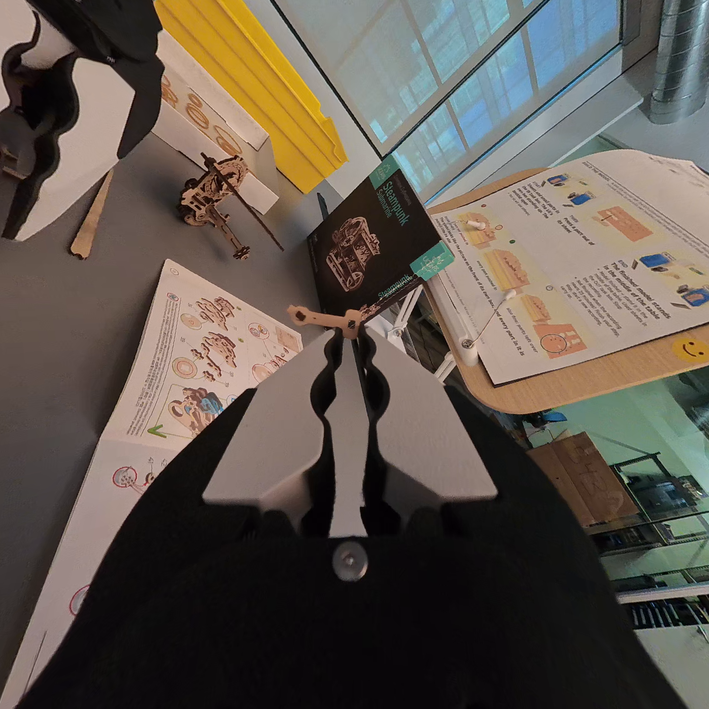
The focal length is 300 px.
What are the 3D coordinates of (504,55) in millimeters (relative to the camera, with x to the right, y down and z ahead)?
(1245, -2469, 2460)

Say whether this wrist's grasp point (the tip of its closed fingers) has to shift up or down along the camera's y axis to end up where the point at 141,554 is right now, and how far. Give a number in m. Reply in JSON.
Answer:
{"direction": "down", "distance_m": 0.050}

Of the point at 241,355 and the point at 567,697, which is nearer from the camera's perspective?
the point at 567,697

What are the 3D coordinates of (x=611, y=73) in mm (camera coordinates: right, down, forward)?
(2254, -2468, 2611)

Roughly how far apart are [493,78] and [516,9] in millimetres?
389

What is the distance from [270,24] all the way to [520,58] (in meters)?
2.03

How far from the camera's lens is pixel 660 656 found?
8.927 ft

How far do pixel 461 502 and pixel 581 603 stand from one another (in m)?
0.02

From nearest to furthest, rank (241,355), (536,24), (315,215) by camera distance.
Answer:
(241,355), (315,215), (536,24)

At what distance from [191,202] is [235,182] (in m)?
0.04

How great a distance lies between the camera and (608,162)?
393 millimetres

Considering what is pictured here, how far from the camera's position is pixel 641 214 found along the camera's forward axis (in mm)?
336

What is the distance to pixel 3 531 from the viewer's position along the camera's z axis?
11.2 cm

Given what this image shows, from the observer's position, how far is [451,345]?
0.34 meters

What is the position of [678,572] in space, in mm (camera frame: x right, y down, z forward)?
(4159, 2802, 3823)

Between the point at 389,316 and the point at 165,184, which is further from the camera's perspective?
the point at 389,316

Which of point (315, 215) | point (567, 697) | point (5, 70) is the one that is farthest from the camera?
point (315, 215)

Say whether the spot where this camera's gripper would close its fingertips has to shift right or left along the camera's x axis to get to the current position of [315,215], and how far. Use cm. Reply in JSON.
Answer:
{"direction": "left", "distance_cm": 7.2}

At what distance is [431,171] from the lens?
3.12 meters

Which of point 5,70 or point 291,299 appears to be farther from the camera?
point 291,299

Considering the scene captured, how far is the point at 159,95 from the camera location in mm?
175

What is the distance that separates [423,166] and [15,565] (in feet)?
12.03

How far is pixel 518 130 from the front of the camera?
287.7cm

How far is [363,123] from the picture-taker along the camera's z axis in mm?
2634

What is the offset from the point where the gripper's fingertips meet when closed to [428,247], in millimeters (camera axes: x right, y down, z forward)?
(78, -97, 155)

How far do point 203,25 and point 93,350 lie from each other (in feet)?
1.51

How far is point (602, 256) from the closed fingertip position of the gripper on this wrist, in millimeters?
335
